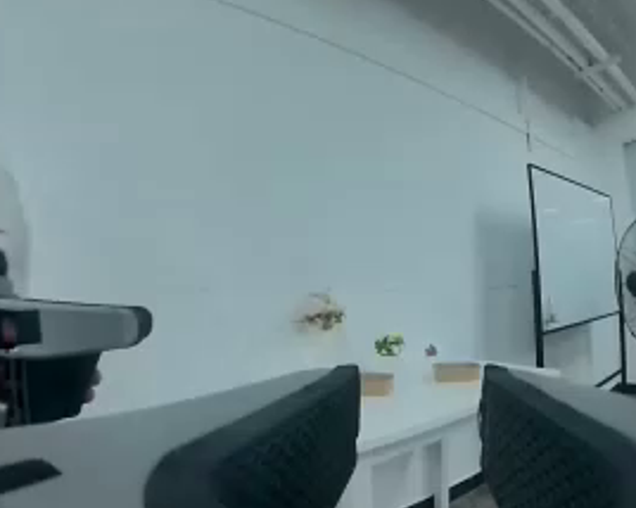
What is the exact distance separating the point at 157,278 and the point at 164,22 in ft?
3.054

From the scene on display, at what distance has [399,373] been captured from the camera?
1.359 metres

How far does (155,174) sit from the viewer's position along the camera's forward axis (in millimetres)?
1192

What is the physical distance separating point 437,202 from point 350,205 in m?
0.534

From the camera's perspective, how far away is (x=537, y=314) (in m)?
1.590

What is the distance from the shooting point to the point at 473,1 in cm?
215.7

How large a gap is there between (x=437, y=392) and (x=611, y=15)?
3.858 m

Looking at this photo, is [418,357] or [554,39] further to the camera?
[554,39]

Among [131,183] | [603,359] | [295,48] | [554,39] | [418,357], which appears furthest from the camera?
[603,359]

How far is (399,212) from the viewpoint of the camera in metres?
1.632

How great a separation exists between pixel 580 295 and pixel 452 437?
1151 mm

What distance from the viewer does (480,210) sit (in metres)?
1.897

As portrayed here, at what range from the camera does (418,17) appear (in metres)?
1.834

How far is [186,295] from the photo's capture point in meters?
1.215

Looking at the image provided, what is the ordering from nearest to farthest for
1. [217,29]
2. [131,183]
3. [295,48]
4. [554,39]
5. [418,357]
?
[131,183], [217,29], [295,48], [418,357], [554,39]

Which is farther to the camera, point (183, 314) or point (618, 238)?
point (618, 238)

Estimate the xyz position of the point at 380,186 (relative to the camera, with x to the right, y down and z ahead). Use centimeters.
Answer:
(27.9, -30.5, 159.2)

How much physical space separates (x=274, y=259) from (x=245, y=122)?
53.1 centimetres

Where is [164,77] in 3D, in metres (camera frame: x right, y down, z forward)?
(-0.583, -0.605, 1.205)

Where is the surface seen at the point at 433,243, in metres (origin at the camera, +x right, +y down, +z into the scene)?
(0.562, -0.042, 1.707)

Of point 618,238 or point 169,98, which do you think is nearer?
point 169,98

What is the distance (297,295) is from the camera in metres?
1.386

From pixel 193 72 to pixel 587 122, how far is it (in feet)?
12.402
